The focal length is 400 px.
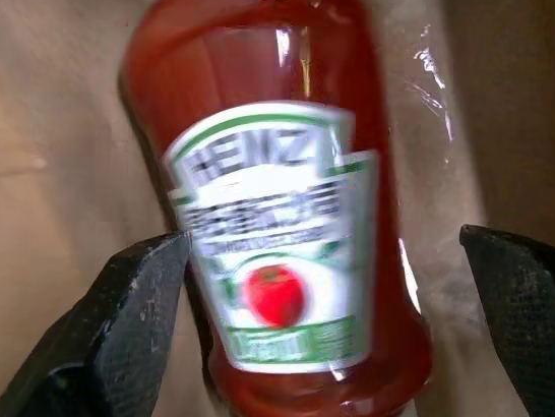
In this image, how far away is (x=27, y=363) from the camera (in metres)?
0.059

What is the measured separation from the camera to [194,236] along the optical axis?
0.328 feet

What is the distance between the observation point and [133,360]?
0.069m

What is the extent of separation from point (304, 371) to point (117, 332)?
56mm

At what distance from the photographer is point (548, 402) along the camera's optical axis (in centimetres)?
6.9

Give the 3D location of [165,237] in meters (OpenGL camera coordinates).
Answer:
(-0.023, -0.006, -0.085)

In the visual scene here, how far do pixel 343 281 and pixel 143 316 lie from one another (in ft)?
0.152

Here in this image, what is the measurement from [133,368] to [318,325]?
0.046 metres

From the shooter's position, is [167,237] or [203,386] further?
[203,386]

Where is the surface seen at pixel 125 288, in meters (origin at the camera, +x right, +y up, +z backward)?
(-0.026, -0.014, -0.069)

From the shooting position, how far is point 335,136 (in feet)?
0.287

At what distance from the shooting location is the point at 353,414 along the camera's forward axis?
105 mm

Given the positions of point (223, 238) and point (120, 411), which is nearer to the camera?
point (120, 411)

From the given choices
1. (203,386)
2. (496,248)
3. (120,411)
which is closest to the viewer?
(120,411)

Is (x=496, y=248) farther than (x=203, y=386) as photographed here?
No

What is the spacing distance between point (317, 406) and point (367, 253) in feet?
0.139

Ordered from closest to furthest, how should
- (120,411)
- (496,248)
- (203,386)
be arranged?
(120,411)
(496,248)
(203,386)

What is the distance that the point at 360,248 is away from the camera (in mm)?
96

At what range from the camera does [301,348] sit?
102 millimetres

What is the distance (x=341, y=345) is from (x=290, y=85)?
6.4 cm

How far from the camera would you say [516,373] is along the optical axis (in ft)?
0.256

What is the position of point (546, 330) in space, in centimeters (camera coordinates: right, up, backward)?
(4.7, -2.1, -6.9)

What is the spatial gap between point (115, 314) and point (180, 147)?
4.4 cm
